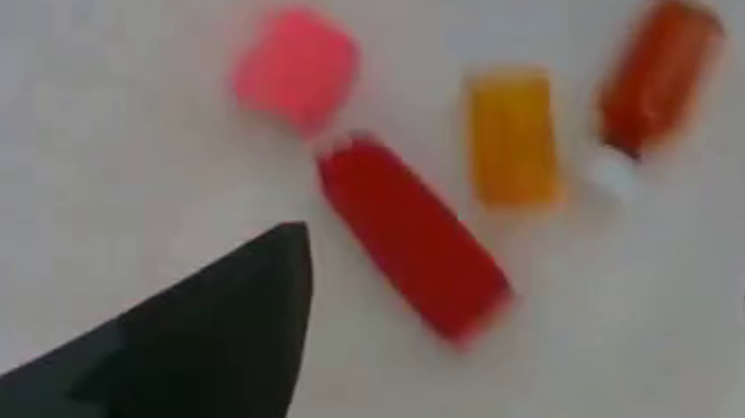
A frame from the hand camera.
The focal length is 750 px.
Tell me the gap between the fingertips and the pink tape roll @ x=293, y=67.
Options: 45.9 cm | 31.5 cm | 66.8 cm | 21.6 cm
31.5 cm
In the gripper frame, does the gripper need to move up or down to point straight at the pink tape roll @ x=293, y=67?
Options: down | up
down
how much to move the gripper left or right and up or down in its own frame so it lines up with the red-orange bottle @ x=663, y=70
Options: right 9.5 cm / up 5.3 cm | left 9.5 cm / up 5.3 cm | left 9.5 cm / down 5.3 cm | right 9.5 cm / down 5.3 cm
right 9.5 cm / down 5.3 cm
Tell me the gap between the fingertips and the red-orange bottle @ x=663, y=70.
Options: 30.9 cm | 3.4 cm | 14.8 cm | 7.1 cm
30.9 cm
